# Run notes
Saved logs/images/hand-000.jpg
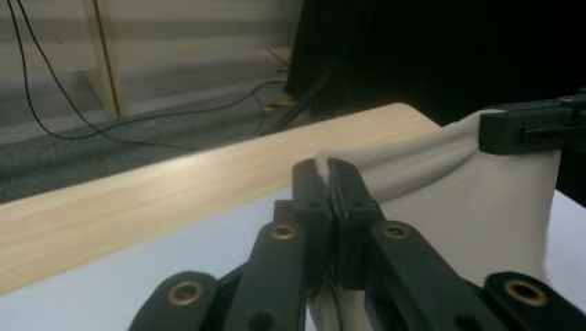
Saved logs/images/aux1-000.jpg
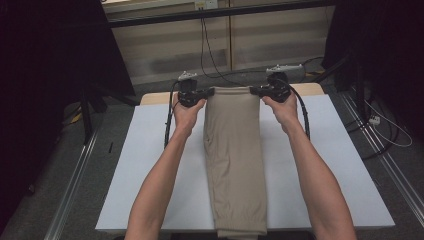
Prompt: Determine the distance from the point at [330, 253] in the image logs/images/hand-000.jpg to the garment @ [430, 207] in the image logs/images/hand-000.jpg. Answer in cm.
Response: 12.7

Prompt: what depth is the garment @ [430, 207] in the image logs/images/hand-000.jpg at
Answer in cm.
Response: 18.6

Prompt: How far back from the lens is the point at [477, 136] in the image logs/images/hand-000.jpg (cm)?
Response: 18.4

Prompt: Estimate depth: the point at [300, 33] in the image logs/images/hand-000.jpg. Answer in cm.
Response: 144.1

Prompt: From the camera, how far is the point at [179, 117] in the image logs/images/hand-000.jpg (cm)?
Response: 144.8

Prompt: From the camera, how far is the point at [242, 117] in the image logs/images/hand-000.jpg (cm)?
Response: 156.7

